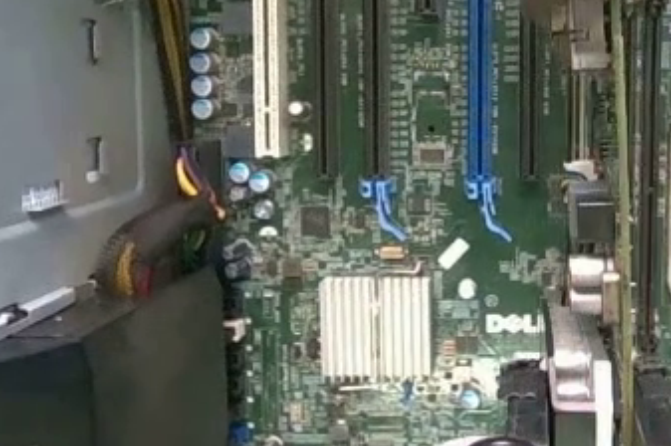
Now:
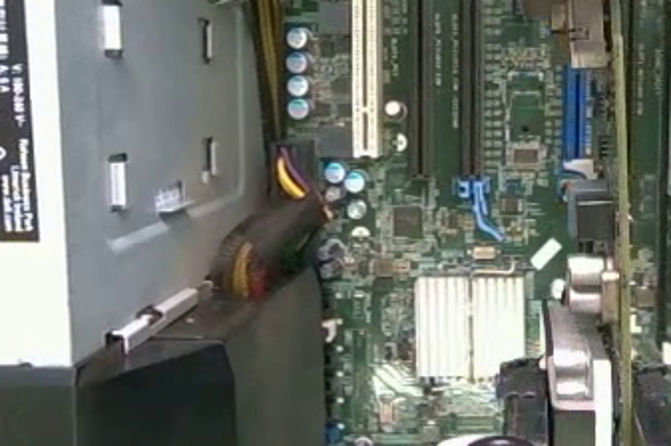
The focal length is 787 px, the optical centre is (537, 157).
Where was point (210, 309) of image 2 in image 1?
[86, 308]
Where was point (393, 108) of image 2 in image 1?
[295, 108]
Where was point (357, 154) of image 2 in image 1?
[259, 154]
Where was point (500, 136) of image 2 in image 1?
[406, 136]
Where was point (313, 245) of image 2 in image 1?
[215, 245]
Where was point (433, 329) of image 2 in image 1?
[339, 328]
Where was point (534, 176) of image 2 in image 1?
[441, 175]
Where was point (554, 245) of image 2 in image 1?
[462, 245]
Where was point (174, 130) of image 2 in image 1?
[48, 130]
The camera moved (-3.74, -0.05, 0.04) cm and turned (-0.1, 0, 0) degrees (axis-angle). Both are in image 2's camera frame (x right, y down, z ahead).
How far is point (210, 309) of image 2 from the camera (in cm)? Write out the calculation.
In image 1: (86, 308)
Lens distortion: small
Without the rotation = (86, 308) rotated by (0.1, 0, 0) degrees = (86, 307)
Shift in x = 86 - 210 = -124 px
Pixels from centre = 86 - 537 = -451 px
Depth = (focal length * move right - pixels from centre * move ahead) / shift = (787 * (-3.74) - (-451) * 0.04) / (-124) = (-2943.38 - (-18.04)) / (-124) = -2925.34 / (-124) = 23.6 cm
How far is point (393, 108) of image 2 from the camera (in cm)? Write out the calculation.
In image 1: (295, 108)
Lens distortion: small
Without the rotation = (295, 108) rotated by (0.1, 0, 0) degrees = (295, 107)
Shift in x = 295 - 393 = -98 px
Pixels from centre = 295 - 537 = -242 px
Depth = (focal length * move right - pixels from centre * move ahead) / shift = (787 * (-3.74) - (-242) * 0.04) / (-98) = (-2943.38 - (-9.68)) / (-98) = -2933.7 / (-98) = 29.9 cm
